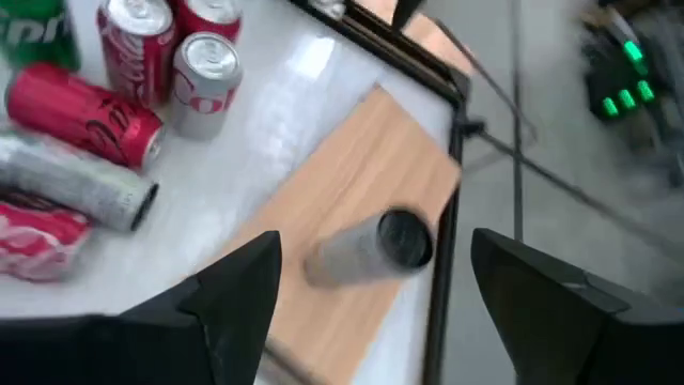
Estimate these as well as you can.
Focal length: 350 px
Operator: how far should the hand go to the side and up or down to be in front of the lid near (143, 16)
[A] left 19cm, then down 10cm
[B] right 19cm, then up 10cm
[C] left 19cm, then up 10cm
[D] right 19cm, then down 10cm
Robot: [C] left 19cm, then up 10cm
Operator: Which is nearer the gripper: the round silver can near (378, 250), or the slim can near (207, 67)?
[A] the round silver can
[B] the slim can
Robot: [A] the round silver can
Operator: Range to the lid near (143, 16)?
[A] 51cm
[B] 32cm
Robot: [B] 32cm
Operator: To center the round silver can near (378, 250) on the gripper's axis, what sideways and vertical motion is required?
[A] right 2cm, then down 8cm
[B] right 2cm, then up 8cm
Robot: [A] right 2cm, then down 8cm
